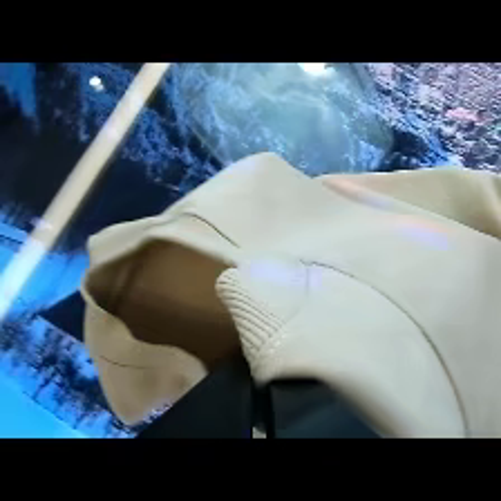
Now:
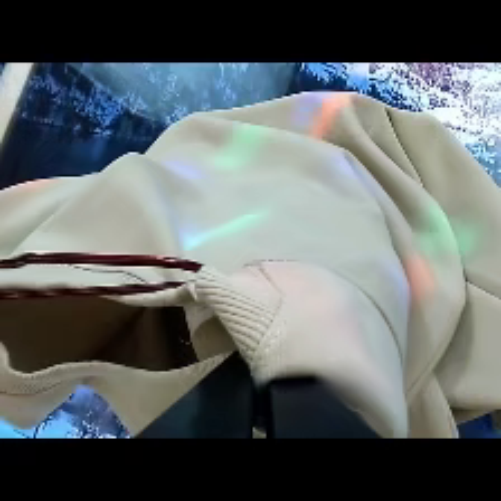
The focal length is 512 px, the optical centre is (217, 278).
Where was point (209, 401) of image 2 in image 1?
on the gripper
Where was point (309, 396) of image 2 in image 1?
on the gripper
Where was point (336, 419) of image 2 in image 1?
on the gripper
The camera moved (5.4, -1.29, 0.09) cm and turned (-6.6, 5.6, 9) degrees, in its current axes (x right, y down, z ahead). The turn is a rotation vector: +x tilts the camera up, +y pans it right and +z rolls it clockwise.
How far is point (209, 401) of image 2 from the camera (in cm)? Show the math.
Same point in image 1: it moves with the camera, so can't triangulate
Estimated depth ≈ 11.9 cm
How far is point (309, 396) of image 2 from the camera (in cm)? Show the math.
Same point in image 1: it moves with the camera, so can't triangulate
Estimated depth ≈ 12.0 cm
